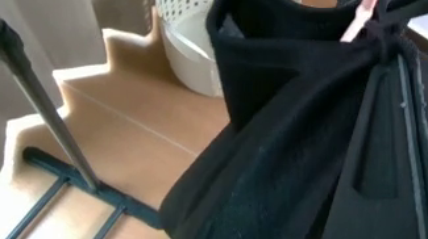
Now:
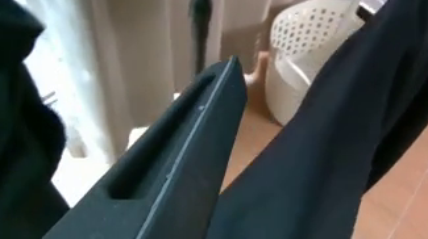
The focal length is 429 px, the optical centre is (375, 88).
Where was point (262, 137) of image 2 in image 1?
[171, 106]
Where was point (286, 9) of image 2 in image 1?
out of view
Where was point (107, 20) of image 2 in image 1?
out of view
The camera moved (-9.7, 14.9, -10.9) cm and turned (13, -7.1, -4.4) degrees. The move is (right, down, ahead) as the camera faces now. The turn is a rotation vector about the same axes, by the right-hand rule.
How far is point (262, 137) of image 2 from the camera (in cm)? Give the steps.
In image 1: (171, 106)
Lens distortion: small
Corrected for the turn = (171, 106) rotated by (-13, 7.1, 4.4) degrees = (223, 189)
Shift in y = 189 - 137 = 52 px
Pixels from centre = 189 - 88 = 101 px
Depth = (focal length × move down - pixels from centre × move ahead) / shift = (429 × 14.9 - 101 × (-10.9)) / 52 = (6392.1 - (-1100.9)) / 52 = 7493 / 52 = 144.1 cm
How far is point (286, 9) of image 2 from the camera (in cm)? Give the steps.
In image 1: out of view, so can't triangulate
Depth ≈ 138.6 cm
